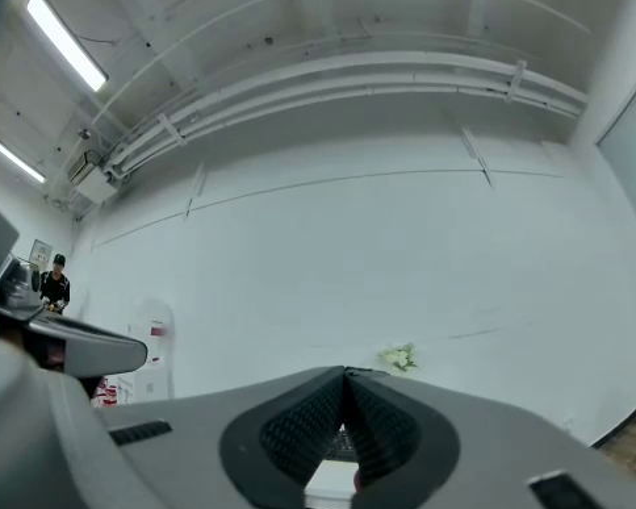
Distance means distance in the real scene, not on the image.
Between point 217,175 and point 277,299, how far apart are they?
5.060 feet

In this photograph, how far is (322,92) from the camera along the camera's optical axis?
139.4cm

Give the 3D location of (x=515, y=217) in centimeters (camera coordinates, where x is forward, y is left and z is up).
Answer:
(95.9, -132.3, 27.7)

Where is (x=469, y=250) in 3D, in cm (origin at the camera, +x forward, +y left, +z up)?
(97.9, -89.4, 3.5)

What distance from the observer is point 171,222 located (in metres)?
1.86

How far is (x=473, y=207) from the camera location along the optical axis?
42.36 inches

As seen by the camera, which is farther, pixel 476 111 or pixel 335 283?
pixel 476 111

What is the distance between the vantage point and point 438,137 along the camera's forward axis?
1.41 metres

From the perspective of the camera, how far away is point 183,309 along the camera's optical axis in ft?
4.53

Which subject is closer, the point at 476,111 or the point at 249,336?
the point at 249,336

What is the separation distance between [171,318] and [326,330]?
1.28 meters

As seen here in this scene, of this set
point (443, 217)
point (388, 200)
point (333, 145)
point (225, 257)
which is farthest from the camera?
point (333, 145)

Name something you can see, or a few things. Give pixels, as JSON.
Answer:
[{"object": "keyboard", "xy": [338, 442]}]

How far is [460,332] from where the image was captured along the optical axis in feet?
2.72

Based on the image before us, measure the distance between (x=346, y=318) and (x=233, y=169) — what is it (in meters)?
1.79

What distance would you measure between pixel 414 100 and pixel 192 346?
304.0 cm

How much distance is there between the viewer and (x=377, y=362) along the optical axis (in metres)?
0.90

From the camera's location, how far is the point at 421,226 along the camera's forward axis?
112.5cm
